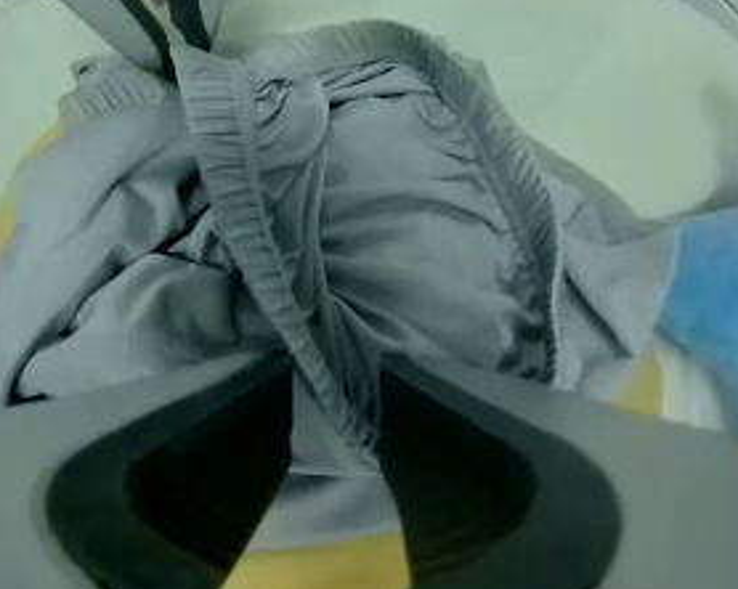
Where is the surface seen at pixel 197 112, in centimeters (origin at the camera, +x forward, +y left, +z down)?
(12.8, 6.3, -6.4)

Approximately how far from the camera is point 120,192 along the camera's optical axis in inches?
5.22

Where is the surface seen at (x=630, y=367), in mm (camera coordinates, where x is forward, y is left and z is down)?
(151, -101, 33)

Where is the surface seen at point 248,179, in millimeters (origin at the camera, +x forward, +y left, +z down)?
(134, 43, -39)

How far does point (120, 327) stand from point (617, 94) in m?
0.346

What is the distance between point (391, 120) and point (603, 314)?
12.1cm

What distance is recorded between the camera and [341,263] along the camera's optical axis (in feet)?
0.474

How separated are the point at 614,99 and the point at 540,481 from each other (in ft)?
1.002

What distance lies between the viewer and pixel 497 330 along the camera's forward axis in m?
0.145

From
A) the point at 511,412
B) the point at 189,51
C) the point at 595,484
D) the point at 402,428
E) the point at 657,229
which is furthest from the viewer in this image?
the point at 657,229

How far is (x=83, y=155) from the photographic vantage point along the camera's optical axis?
0.132m

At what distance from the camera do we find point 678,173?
24.6 centimetres

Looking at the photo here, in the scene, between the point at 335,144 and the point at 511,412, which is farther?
the point at 335,144

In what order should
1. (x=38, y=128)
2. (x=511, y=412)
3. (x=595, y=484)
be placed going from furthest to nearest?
(x=38, y=128), (x=511, y=412), (x=595, y=484)

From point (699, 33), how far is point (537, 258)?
0.376 metres

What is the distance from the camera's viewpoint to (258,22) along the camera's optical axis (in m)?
0.226

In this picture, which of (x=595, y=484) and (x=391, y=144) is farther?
(x=391, y=144)

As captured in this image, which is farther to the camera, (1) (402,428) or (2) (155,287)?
(2) (155,287)

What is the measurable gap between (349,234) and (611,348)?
0.112 meters

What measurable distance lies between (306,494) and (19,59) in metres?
0.328

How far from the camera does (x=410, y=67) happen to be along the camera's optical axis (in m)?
0.183

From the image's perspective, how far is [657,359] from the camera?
205 mm

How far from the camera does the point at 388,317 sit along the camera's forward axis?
0.464ft
